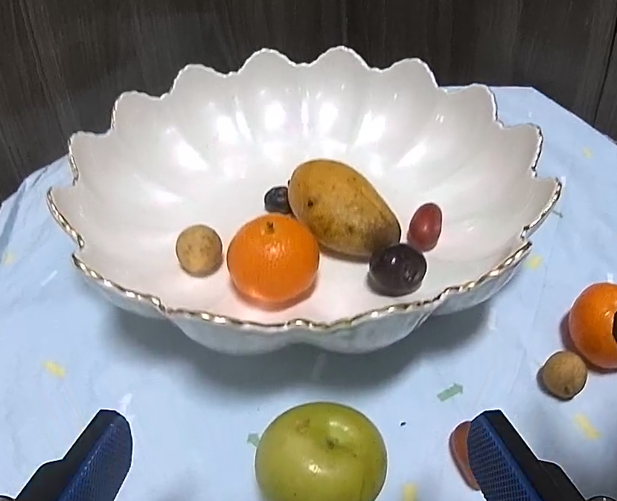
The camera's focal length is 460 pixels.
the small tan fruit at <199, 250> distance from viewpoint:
9.3 inches
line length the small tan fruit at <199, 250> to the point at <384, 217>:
3.9 inches
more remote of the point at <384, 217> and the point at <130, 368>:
the point at <384, 217>
